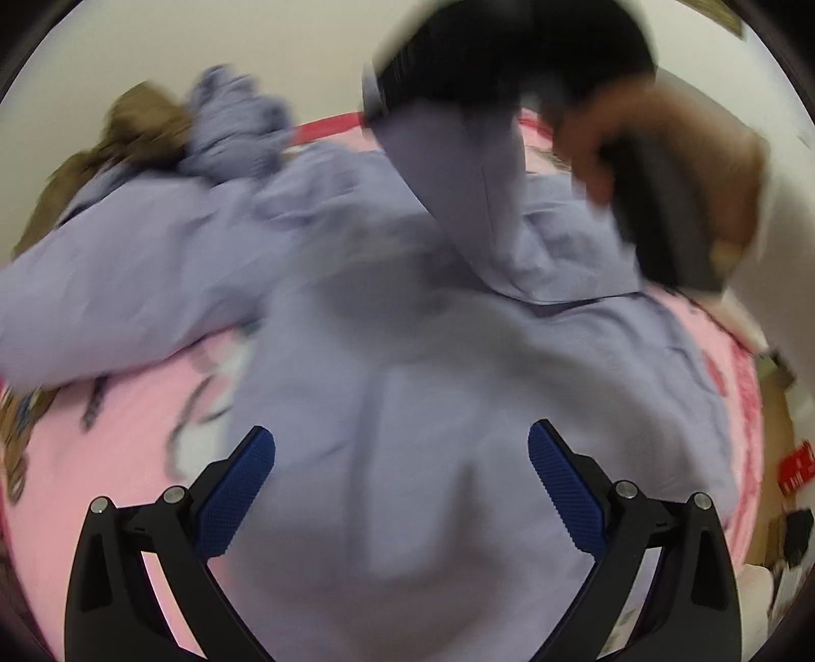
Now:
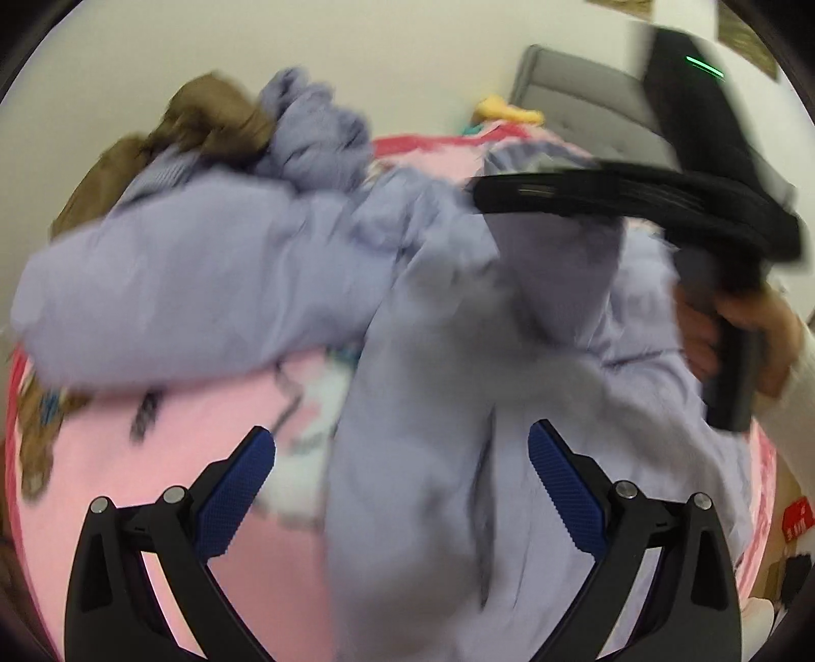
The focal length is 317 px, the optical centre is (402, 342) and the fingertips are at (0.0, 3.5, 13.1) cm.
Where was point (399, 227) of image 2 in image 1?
[305, 200]
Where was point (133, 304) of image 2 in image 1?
[68, 308]
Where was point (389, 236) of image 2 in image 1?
[294, 209]
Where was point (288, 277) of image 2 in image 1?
[196, 263]
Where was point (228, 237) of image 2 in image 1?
[143, 234]
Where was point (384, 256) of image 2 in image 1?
[289, 229]
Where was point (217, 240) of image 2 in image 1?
[133, 239]
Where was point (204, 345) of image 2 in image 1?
[127, 336]
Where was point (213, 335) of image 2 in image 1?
[133, 326]
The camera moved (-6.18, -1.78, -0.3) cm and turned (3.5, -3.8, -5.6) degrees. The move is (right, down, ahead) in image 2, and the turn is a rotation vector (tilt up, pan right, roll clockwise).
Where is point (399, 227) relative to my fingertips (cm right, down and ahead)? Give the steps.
In image 1: (305, 200)
Lens distortion: too large to triangulate
Depth by eye ≈ 29.4 cm
Right of the camera ≈ -0.3 cm
Down from the camera ≈ -11.2 cm
Offset = (right, down, depth) − fingertips = (-0.3, -11.2, 29.4) − (0.0, 3.5, 13.1) = (-0.3, -14.7, 16.3) cm
Between the fingers? no
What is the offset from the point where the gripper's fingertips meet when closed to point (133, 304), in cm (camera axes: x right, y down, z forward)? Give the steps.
In image 1: (68, 308)
Lens distortion: too large to triangulate
Depth by eye ≈ 15.8 cm
Right of the camera ≈ -18.7 cm
Down from the camera ≈ -2.6 cm
Offset = (right, down, depth) − fingertips = (-18.7, -2.6, 15.8) − (0.0, 3.5, 13.1) = (-18.7, -6.1, 2.7) cm
Between the fingers? no
